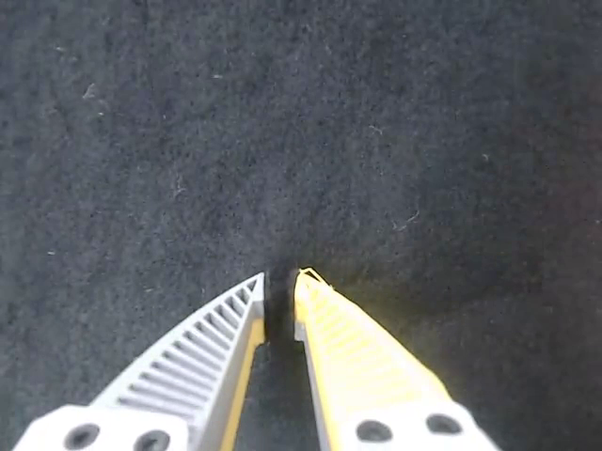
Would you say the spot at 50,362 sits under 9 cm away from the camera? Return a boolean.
false
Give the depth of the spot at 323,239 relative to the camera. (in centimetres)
12.9 cm
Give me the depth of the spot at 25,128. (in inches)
5.4 in
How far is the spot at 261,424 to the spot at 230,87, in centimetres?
10.3 cm
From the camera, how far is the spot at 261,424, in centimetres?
12.8 cm
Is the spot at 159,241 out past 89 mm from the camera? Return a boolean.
true
